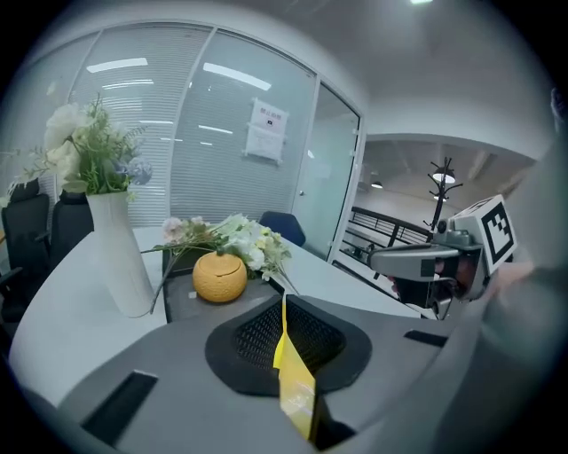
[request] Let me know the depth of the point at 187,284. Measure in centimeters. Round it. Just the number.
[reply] 22
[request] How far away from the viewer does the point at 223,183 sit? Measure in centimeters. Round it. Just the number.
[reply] 96
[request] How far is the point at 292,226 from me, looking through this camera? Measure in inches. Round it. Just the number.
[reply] 43
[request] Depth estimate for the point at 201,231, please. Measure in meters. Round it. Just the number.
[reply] 0.30
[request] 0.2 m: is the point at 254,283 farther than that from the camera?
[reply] yes
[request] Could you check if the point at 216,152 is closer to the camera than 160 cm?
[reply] yes
